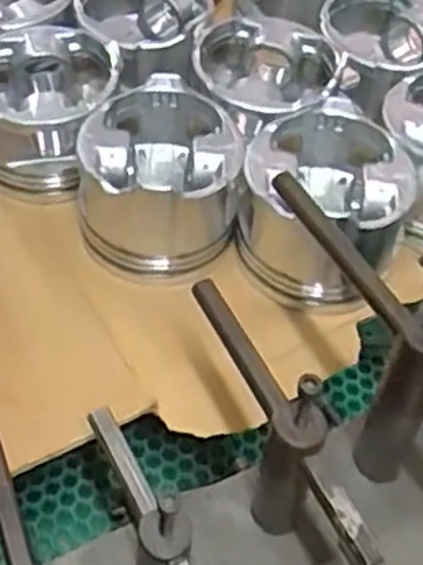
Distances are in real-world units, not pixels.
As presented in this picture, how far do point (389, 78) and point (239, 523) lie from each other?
1.052 ft

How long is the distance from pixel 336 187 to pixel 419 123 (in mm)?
67

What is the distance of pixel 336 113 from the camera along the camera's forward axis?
20.25 inches

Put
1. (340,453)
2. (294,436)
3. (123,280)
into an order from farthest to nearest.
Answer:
1. (123,280)
2. (340,453)
3. (294,436)

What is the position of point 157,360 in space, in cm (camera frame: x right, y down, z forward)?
(-3.2, 4.5, 49.5)

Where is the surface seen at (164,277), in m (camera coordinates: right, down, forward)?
(-0.030, -0.004, 0.525)

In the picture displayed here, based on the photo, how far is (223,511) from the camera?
0.424m

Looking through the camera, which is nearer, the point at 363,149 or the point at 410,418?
the point at 410,418

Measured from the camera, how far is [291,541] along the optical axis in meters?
0.415

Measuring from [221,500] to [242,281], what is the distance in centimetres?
15.7

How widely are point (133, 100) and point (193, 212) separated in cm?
9.9

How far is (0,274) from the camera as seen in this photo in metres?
0.522

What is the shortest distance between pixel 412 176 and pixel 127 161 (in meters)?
0.176

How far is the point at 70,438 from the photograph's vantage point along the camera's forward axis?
1.494 ft

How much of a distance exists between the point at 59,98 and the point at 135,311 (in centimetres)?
14.6

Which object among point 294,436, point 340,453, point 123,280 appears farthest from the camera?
point 123,280

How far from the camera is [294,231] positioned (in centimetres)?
50.1

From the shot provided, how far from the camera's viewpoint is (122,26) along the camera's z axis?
0.582 metres

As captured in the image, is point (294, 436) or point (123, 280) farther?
point (123, 280)

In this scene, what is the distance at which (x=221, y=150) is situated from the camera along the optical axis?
1.645 ft

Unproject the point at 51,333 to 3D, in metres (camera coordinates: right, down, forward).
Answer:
(-0.095, 0.030, 0.493)

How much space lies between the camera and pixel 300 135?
53.3 cm
